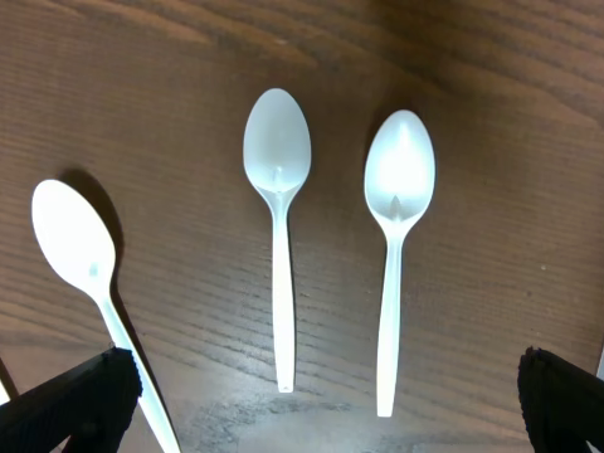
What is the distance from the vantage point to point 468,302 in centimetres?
22.7

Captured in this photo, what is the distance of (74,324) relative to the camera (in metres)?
0.240

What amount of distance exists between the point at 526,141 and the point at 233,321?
0.639ft

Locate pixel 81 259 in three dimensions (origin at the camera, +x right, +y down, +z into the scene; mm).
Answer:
(-122, 18, 230)

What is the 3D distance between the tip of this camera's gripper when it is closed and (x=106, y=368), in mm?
45

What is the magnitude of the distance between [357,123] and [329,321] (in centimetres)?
11.3

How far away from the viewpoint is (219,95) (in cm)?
23.3

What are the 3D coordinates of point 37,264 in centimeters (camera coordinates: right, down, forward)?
(-15.2, 2.2, 24.1)

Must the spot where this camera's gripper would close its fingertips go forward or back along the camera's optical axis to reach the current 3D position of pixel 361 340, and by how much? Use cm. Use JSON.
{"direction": "forward", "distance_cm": 13.6}

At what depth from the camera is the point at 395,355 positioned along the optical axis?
9.04 inches

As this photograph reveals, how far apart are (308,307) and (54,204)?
14.9 cm

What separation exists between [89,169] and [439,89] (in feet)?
0.667

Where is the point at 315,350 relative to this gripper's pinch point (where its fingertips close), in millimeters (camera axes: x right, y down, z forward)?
(4, 37, 137)

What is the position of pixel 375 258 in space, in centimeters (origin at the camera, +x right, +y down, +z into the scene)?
(4.2, 1.8, 22.9)

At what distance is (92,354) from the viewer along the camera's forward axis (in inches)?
9.44

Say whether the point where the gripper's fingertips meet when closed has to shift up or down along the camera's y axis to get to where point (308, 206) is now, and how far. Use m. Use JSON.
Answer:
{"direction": "up", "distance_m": 0.045}

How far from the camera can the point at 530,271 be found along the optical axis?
225 mm

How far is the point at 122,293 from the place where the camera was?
23.8cm

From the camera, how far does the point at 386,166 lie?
215 mm

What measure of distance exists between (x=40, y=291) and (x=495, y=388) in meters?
0.267

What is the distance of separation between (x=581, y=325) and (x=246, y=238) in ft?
0.649

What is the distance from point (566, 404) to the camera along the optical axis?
0.240ft
